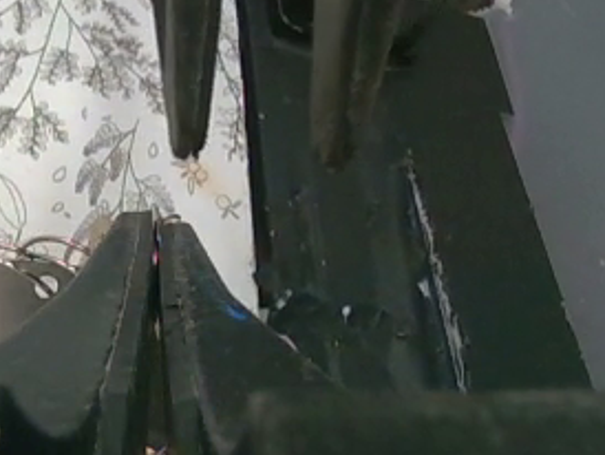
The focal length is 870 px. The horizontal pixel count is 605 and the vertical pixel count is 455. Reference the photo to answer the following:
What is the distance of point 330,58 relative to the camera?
132 mm

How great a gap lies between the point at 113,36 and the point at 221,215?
85 mm

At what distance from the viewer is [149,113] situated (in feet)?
1.012

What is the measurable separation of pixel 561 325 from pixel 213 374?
0.908ft

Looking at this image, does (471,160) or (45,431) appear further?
(471,160)

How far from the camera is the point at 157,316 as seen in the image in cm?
10.3

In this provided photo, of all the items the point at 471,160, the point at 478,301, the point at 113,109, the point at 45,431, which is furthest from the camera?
the point at 471,160

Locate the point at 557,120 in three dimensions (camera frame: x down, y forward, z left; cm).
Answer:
(-5.0, 41.6, -11.5)

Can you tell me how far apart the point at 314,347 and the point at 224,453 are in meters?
0.246

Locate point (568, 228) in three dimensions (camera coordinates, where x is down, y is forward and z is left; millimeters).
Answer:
(-1, 374, -106)

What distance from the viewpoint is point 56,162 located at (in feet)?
0.916

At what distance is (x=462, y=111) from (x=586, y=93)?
8.5 cm

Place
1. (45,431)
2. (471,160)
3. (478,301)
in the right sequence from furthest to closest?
(471,160)
(478,301)
(45,431)

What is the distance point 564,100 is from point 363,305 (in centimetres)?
18.0

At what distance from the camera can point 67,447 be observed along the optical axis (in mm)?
42

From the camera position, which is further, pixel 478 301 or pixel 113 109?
pixel 478 301

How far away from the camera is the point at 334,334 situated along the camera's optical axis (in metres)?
0.294

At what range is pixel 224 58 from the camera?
1.123 feet

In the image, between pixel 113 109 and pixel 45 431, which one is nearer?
pixel 45 431

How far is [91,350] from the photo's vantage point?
8.7 cm

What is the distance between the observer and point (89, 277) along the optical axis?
0.110 m

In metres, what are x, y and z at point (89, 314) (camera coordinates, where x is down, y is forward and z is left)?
(0.010, 0.097, 0.024)

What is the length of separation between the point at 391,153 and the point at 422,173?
1.4 cm
